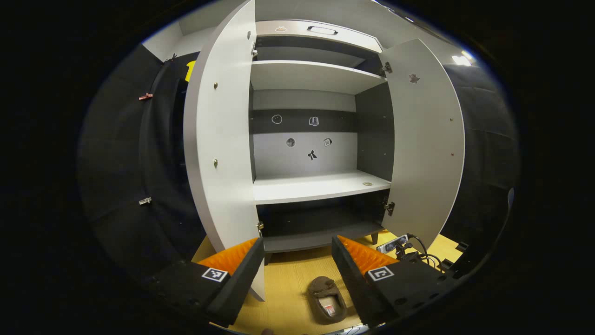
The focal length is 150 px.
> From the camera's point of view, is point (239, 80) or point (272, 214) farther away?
Point (272, 214)
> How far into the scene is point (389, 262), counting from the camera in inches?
2.9 inches
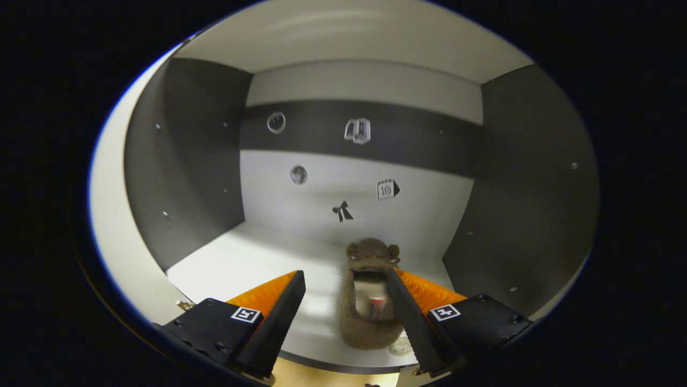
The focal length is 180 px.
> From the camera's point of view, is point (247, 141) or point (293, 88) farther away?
Point (247, 141)
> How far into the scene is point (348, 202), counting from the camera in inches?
12.7 inches
